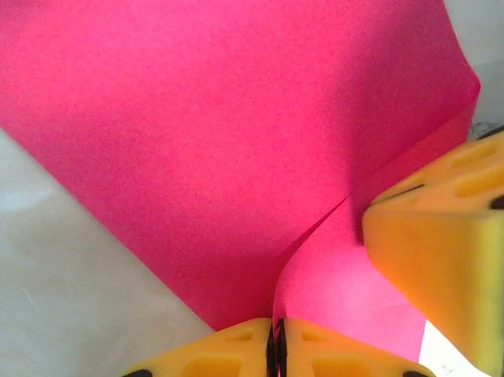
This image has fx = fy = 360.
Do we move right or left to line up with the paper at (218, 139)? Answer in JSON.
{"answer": "left"}
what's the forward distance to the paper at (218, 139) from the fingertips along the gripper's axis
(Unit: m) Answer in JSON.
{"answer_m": 0.007}
